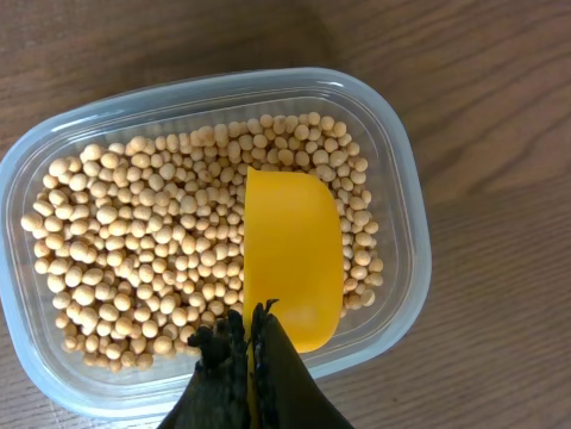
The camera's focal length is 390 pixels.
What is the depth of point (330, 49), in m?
0.218
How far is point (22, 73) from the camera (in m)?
0.205
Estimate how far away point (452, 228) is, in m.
0.226
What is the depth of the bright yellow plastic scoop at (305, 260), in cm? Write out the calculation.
Actual size ≈ 3.0 cm
Edges: (244, 260), (342, 260)
Size in the image = 342 − 244 = 98 px
Distance from the camera = focal length × actual size / size in the image = 390 × 3.0 / 98 = 11.9 cm
